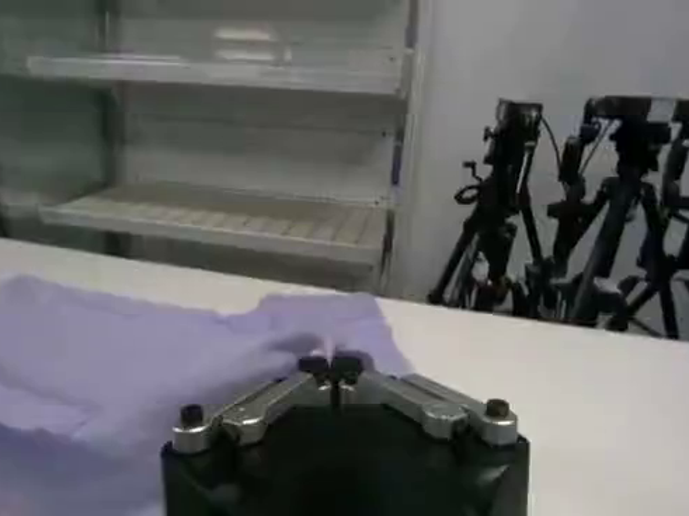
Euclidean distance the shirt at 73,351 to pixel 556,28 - 145.5 centimetres
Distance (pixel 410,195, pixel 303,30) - 56.3 centimetres
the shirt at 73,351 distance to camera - 48.5 centimetres
